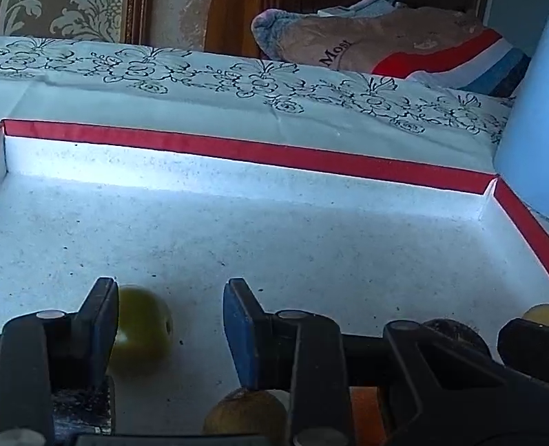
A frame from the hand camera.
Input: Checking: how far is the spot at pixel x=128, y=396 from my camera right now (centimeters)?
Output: 17.7 centimeters.
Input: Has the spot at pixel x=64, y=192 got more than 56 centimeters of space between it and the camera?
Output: No.
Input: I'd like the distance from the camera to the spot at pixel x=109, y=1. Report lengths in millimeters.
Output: 880 millimeters.
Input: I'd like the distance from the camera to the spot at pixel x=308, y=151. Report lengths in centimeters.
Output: 30.1 centimeters.
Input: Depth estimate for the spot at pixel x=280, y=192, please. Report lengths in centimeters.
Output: 30.2 centimeters.
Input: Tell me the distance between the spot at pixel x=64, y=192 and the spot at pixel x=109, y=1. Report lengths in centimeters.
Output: 75.8 centimeters.
